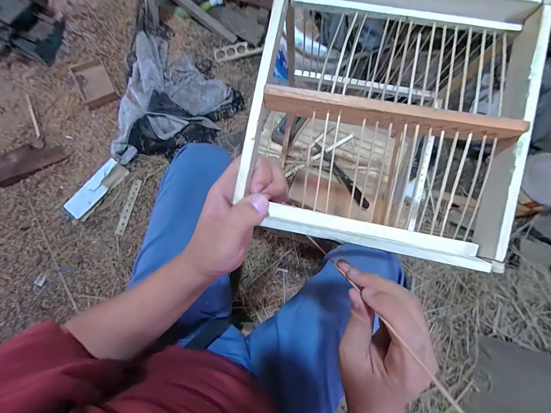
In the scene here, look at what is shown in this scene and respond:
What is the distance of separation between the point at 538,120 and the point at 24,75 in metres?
1.886

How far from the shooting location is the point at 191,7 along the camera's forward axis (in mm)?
1053

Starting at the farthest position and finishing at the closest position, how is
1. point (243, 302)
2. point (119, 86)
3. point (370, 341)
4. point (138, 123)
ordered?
1. point (119, 86)
2. point (138, 123)
3. point (243, 302)
4. point (370, 341)

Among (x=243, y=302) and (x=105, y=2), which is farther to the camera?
(x=105, y=2)

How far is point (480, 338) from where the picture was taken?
783mm

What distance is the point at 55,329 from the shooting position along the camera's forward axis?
303 millimetres

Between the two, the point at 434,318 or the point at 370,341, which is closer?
the point at 370,341

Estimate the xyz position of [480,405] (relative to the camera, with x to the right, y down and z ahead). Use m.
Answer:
(0.548, 0.531, 0.704)

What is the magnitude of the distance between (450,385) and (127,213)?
1.127 metres

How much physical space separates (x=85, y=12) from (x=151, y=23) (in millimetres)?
217

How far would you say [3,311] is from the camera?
806 mm

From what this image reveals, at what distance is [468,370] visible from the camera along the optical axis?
0.750 metres

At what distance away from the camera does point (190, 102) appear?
99.3 cm

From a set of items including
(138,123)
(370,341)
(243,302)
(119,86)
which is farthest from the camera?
(119,86)

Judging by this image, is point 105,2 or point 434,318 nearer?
point 434,318

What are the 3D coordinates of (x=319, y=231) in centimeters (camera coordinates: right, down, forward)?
(3.6, 2.0, 21.4)

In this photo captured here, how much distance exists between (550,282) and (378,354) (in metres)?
1.019

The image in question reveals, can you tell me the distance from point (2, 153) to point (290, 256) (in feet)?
3.419

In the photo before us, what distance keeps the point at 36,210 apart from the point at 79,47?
2.032 ft

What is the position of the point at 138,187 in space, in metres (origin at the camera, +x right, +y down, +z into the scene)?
(-0.477, -0.067, 0.916)

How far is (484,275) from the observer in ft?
2.806

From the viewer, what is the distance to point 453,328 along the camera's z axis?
0.816 meters

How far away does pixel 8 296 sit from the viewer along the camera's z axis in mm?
812
